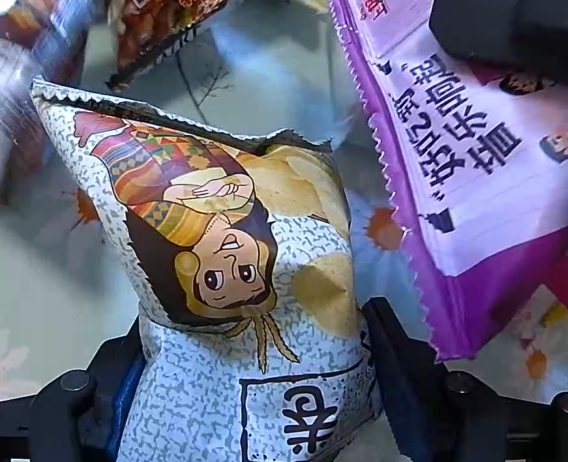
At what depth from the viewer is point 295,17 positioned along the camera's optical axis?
20.8 cm

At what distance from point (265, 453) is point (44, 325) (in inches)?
4.33

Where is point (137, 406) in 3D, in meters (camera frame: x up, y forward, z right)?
(-0.037, 0.074, -0.030)

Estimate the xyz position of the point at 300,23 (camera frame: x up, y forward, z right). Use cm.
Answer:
(11.8, 20.7, 1.0)

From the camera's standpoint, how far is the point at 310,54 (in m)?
0.203

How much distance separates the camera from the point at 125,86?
16.8 centimetres

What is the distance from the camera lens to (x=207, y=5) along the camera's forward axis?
150 millimetres

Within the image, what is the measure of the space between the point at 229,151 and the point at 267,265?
0.097 ft

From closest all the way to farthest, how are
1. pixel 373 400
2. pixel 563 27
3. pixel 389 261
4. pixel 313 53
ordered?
pixel 563 27
pixel 373 400
pixel 389 261
pixel 313 53

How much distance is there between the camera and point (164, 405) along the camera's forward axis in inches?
2.93

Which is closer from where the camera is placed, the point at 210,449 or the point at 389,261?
the point at 210,449

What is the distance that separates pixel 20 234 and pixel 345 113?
0.541ft

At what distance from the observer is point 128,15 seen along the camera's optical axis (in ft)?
0.450

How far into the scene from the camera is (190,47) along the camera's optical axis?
0.185 metres

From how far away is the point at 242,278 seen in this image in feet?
0.264

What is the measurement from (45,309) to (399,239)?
15.8 cm

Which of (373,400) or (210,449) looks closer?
(210,449)
